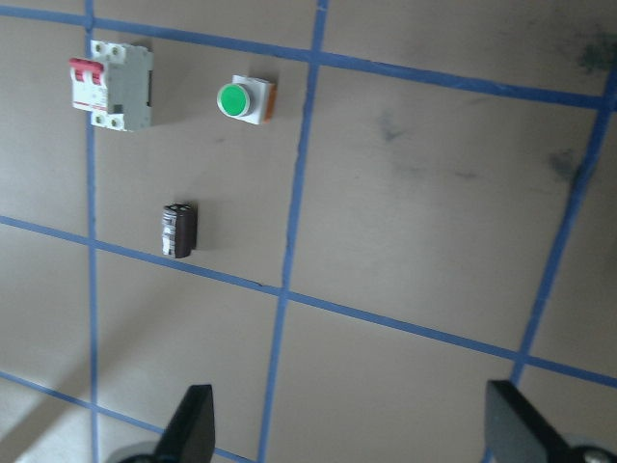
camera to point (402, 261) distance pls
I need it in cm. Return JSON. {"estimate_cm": 42.7}
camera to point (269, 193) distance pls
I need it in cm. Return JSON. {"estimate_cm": 44.5}
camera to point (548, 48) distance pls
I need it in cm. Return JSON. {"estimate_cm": 35.0}
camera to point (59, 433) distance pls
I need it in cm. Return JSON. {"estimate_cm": 63.1}
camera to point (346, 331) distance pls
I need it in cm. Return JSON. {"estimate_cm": 46.2}
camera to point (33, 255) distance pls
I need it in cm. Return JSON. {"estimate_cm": 55.3}
